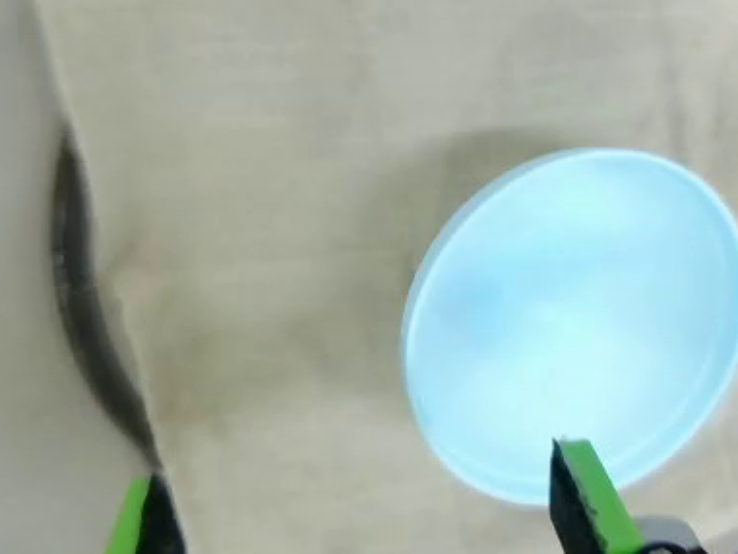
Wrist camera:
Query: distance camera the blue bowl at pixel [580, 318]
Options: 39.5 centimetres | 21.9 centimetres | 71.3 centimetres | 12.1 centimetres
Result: 21.9 centimetres
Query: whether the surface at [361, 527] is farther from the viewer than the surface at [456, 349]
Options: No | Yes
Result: Yes
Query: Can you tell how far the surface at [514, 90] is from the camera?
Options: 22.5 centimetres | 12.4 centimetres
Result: 22.5 centimetres
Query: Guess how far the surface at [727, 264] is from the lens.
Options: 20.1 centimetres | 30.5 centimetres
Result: 20.1 centimetres
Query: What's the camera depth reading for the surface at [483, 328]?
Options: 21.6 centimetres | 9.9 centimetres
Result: 21.6 centimetres
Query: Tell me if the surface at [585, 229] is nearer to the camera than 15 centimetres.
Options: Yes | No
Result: No
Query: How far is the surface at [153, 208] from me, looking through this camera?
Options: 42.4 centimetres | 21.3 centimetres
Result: 21.3 centimetres
